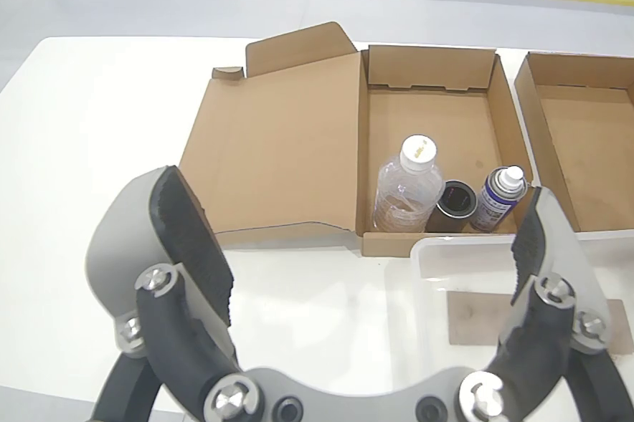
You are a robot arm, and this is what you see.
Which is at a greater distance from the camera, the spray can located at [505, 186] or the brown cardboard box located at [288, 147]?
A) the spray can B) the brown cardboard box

B

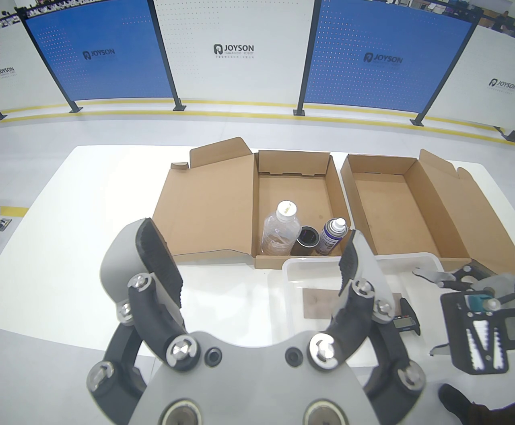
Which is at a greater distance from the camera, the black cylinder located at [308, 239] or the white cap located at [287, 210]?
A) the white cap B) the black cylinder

B

